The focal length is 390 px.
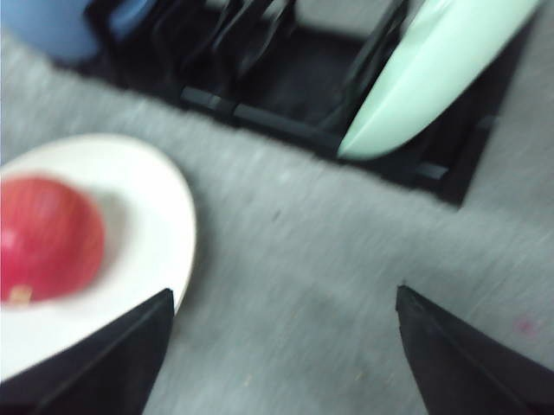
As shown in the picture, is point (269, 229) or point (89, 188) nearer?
point (269, 229)

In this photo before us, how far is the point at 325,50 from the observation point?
1.087ft

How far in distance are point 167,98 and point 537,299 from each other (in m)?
0.30

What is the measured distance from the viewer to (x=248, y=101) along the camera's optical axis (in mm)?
311

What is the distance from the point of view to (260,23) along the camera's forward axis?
32.6cm

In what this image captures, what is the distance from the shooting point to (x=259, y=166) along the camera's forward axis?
293mm

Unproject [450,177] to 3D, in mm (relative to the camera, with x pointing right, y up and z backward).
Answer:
(98, 17, -233)

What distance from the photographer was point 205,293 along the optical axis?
0.25m

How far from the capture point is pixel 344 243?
0.25 meters

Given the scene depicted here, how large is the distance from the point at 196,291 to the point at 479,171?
20.2 cm

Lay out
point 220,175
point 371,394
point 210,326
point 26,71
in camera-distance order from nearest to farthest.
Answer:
1. point 371,394
2. point 210,326
3. point 220,175
4. point 26,71

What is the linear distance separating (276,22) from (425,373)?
0.30m

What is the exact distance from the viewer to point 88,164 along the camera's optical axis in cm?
30.7

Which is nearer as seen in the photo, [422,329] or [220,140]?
[422,329]

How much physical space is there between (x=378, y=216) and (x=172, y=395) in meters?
0.16

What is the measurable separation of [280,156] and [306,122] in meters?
0.03

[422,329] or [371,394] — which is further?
[371,394]

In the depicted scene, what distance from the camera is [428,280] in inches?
9.08

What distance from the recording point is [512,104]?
0.28 metres

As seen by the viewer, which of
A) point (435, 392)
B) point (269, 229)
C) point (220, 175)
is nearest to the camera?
point (435, 392)

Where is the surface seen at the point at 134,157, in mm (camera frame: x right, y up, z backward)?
(-112, 36, -293)

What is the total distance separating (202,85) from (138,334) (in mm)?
266

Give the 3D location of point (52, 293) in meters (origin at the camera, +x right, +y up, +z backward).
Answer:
(-0.137, -0.051, -0.232)
